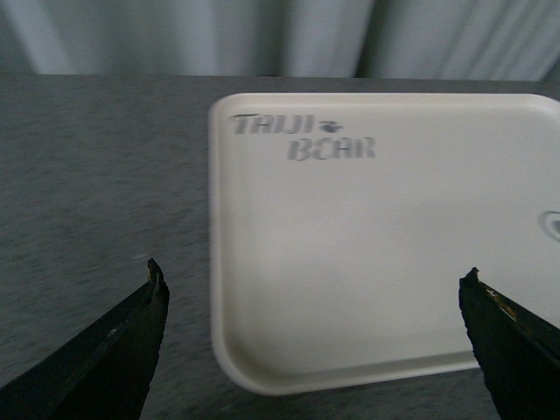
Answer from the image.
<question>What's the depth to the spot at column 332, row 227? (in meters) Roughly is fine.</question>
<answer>It's 0.26 m away.</answer>
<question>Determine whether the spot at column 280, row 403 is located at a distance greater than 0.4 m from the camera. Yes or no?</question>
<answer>No.</answer>
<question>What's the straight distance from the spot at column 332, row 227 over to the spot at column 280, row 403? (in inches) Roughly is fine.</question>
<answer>roughly 5 in</answer>
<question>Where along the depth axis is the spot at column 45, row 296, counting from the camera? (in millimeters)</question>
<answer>About 214 mm.</answer>
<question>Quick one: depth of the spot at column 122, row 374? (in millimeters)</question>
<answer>It's 75 mm away.</answer>
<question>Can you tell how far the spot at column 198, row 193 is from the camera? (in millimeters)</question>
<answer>It's about 278 mm away.</answer>
